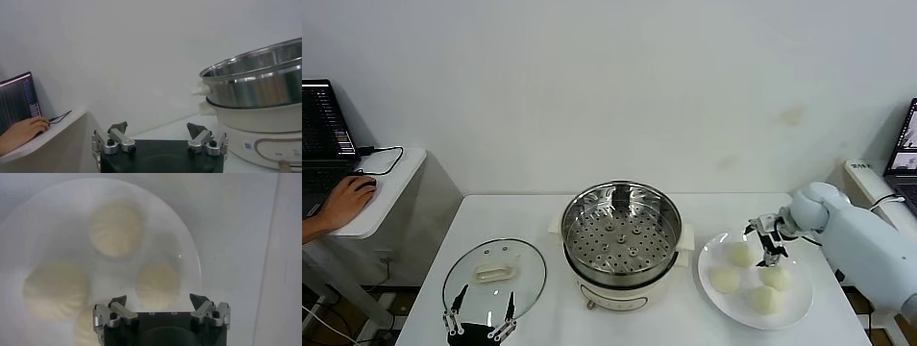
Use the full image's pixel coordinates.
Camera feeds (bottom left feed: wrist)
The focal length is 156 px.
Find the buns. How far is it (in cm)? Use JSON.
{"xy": [115, 229], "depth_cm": 24.9}
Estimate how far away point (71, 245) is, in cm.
23.0
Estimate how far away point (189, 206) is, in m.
0.299
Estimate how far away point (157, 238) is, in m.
0.270
